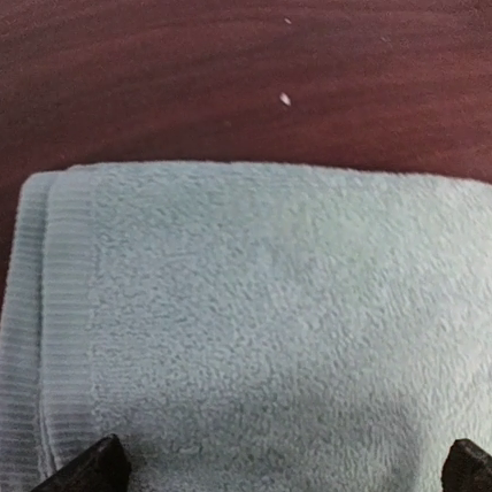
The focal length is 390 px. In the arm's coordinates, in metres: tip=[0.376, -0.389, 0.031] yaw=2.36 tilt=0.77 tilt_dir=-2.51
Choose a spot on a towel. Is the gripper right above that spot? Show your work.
Towel: at (287, 335)
Going straight down, the gripper lands at: (283, 465)
Error right in the image: about 0.002 m
Error up in the image: about 0.037 m
Image right, in the arm's axes = (cos(yaw), sin(yaw)) = (cos(2.36), sin(2.36)) = (-0.710, 0.704)
Image up, in the arm's axes = (-sin(yaw), cos(yaw)) = (-0.704, -0.710)
Move = error right * image right + error up * image up = 0.002 * (-0.710, 0.704) + 0.037 * (-0.704, -0.710) = (-0.027, -0.025) m
Target = tip + move = (0.376, -0.389) + (-0.027, -0.025) = (0.349, -0.414) m
Distance to move = sqrt((-0.027)^2 + (-0.025)^2) = 0.037 m
Lined up (within 0.02 m)? 0.037 >= 0.02, so no
